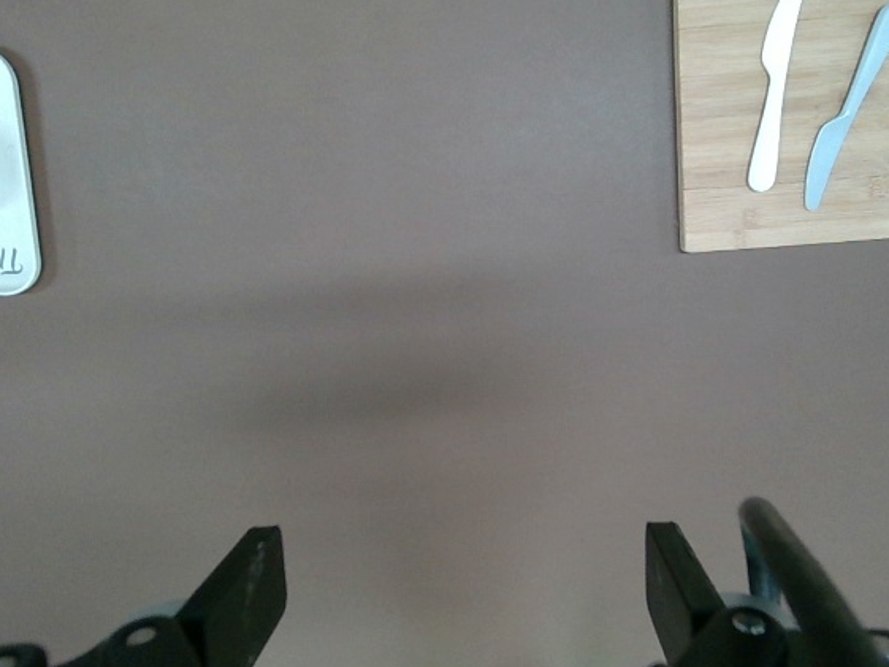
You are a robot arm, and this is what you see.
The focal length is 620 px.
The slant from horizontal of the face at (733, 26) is 0°.
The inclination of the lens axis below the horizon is 75°.
